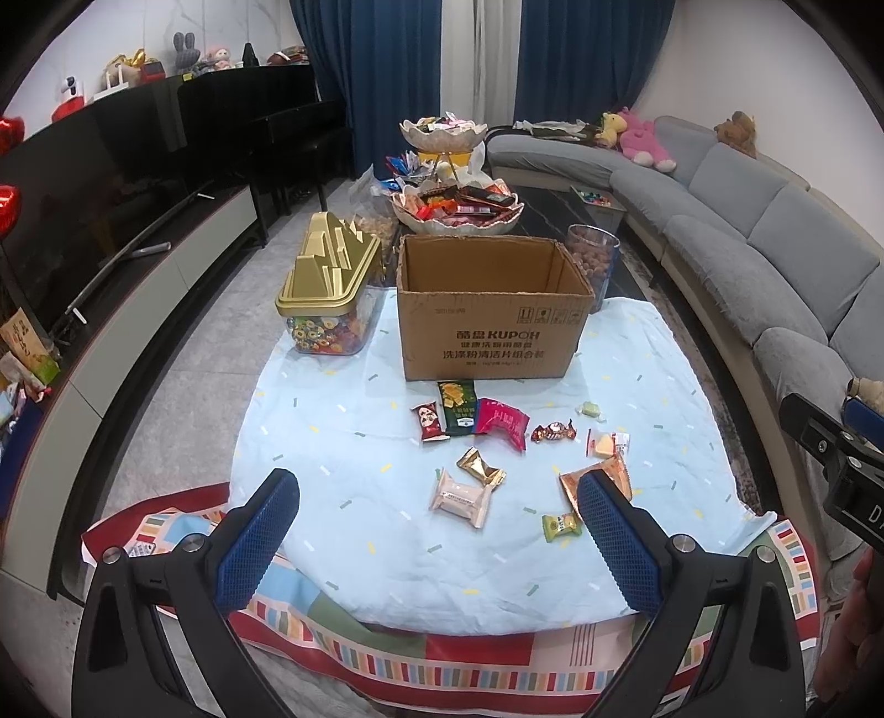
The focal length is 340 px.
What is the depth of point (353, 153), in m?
2.253
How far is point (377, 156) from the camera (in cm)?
226.9
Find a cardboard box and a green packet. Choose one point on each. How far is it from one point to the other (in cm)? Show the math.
Cardboard box: at (486, 307), depth ≈ 37.7 cm
Green packet: at (458, 395), depth ≈ 44.9 cm
Offset across the image ≈ 10.6 cm
Depth offset = 44.9 − 37.7 = 7.2 cm
Distance = √(offset across the image² + depth offset²) = √(10.6² + 7.2²) = 12.8 cm
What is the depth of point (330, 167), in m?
2.011
